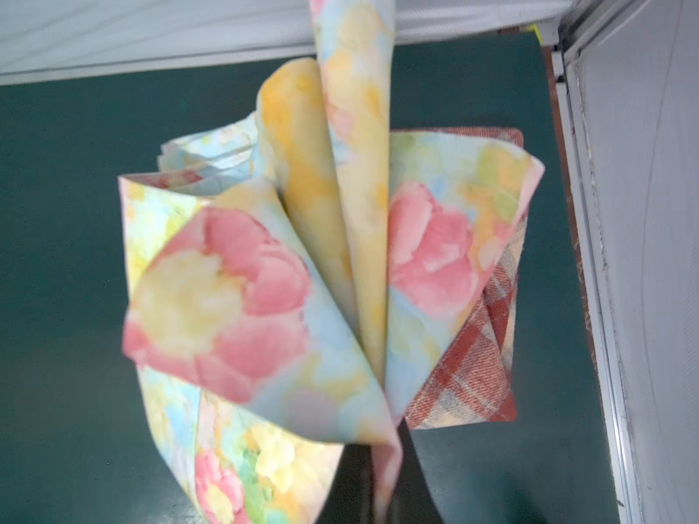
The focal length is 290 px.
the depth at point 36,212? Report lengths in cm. 26.7 cm
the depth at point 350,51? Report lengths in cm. 8.4 cm
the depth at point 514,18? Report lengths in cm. 24.8 cm
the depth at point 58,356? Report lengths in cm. 26.5 cm
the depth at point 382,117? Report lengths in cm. 8.4 cm
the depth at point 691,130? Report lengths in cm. 17.3 cm
